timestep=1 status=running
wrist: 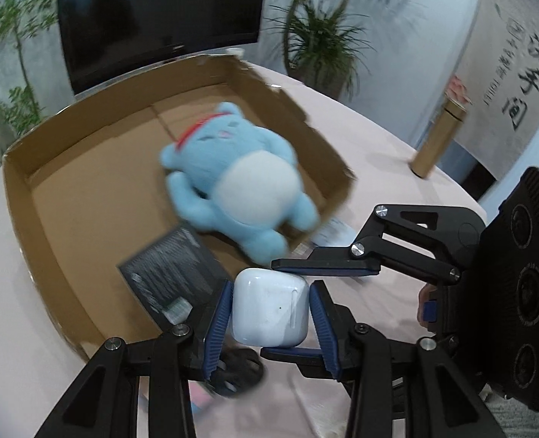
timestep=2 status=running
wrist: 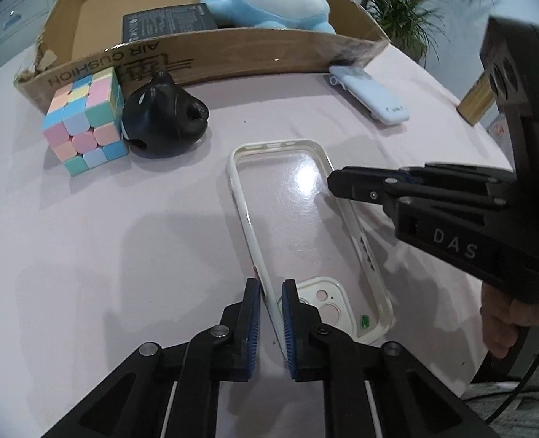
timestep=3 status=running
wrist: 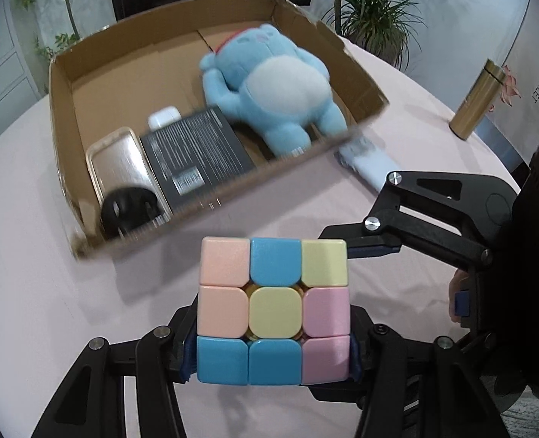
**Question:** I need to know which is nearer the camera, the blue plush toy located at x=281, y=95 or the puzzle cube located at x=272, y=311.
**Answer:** The puzzle cube

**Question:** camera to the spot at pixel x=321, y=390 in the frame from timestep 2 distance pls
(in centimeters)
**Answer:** ~10.2 centimeters

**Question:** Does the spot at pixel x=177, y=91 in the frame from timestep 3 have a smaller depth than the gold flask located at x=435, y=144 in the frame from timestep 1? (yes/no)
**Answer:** Yes

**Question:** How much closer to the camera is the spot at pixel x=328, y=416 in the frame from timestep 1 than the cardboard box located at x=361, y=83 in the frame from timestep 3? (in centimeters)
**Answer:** 10.2 centimeters

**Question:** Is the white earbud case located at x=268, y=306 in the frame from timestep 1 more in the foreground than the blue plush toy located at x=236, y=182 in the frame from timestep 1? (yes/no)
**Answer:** Yes

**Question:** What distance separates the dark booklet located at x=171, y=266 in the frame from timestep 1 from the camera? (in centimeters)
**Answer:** ~21.0 centimeters

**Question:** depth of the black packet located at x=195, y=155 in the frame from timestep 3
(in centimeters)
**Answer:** ~21.3 centimeters

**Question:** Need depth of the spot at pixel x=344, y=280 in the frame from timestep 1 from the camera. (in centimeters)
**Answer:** ~29.2 centimeters

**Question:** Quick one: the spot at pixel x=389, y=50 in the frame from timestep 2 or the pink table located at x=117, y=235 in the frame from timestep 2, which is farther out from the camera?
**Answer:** The spot at pixel x=389, y=50 in the frame from timestep 2

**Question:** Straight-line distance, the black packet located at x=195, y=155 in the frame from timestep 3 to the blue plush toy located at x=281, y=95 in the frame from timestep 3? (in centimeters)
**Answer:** ~11.0 centimeters

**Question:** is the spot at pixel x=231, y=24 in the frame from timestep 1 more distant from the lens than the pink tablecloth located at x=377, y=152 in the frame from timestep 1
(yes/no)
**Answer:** Yes

